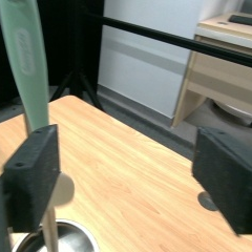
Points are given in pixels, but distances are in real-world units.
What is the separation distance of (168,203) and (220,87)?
113.9 centimetres

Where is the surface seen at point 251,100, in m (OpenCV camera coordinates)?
(0.711, -0.147, 1.360)

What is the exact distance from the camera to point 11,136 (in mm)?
590

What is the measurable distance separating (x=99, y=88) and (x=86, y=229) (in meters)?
1.751

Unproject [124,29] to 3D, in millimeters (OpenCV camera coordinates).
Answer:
(-11, -542, 1274)

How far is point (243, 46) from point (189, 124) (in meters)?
0.708

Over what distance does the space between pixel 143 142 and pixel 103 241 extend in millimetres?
297

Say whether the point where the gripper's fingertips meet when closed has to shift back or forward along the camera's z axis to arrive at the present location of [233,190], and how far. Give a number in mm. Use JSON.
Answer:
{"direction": "back", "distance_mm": 35}

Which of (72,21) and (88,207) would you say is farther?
(72,21)

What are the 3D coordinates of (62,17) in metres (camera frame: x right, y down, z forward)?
(-0.452, -0.773, 1.583)

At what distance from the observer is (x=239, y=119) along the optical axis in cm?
196.1

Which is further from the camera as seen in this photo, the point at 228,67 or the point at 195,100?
the point at 195,100

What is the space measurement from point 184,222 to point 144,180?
0.397 feet

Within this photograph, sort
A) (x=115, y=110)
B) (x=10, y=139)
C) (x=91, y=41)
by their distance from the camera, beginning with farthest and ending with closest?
1. (x=115, y=110)
2. (x=91, y=41)
3. (x=10, y=139)

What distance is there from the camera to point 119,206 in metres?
0.460

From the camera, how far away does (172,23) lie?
140.4 cm

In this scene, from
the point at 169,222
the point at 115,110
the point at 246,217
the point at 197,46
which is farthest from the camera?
the point at 115,110

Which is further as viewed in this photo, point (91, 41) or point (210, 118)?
point (210, 118)

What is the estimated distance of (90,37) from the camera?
1.462 m

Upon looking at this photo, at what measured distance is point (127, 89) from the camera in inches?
73.47

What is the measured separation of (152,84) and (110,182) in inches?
50.58

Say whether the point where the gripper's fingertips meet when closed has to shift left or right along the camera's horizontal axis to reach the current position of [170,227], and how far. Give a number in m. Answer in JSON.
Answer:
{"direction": "right", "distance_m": 0.084}

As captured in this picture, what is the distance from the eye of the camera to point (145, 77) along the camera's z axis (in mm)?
1710

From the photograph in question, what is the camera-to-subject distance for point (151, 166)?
56.3cm

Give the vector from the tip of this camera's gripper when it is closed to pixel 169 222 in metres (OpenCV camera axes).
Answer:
(0.083, 0.180, 0.333)

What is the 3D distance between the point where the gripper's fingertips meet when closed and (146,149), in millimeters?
504

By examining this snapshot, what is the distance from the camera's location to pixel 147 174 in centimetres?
53.9
